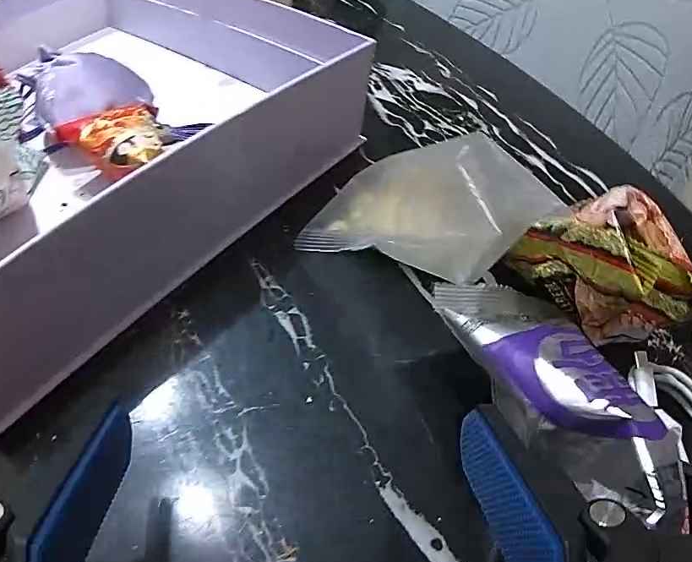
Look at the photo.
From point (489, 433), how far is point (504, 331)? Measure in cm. I get 5.6 cm.
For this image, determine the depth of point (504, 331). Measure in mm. Roughly 154 mm from the viewpoint.
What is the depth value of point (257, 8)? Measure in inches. I'd say 9.5 in.
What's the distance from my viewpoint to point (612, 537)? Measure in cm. 7.0 cm or so.
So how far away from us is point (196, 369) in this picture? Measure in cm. Looks like 16.8 cm.
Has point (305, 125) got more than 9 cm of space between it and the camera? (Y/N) Y.
